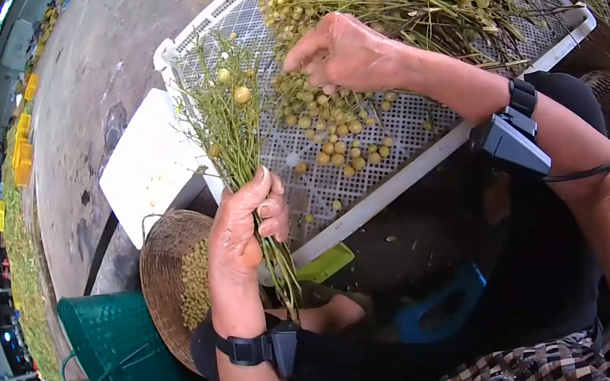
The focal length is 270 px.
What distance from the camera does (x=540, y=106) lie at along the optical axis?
141 millimetres

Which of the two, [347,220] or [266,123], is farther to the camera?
[266,123]

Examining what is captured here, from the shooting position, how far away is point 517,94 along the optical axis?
0.15 m

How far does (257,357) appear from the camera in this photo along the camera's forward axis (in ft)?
0.86

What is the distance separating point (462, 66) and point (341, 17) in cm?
11.2

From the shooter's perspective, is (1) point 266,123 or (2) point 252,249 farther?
(1) point 266,123

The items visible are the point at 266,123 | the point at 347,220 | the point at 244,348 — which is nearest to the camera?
the point at 244,348

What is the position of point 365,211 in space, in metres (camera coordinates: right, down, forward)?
(0.080, 0.028, 0.346)

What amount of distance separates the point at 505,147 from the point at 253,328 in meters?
0.30

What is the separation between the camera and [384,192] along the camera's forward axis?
1.131 ft

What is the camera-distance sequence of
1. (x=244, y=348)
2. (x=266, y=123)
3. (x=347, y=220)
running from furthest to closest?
(x=266, y=123), (x=347, y=220), (x=244, y=348)

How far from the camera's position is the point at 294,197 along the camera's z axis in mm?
424

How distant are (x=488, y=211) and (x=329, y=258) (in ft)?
1.44

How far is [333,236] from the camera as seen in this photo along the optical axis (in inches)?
14.15

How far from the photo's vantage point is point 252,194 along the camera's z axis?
26.8 centimetres

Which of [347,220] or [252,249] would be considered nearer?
[252,249]

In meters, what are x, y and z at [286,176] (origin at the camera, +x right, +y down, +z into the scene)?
(-0.030, -0.023, 0.435)

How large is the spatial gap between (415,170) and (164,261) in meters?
0.89

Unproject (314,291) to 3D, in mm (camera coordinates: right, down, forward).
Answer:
(18, 271, 683)

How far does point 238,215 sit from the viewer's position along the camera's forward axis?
0.26 m

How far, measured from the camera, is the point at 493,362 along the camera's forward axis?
0.572ft

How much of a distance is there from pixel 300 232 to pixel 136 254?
703 mm

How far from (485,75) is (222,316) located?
0.35 m
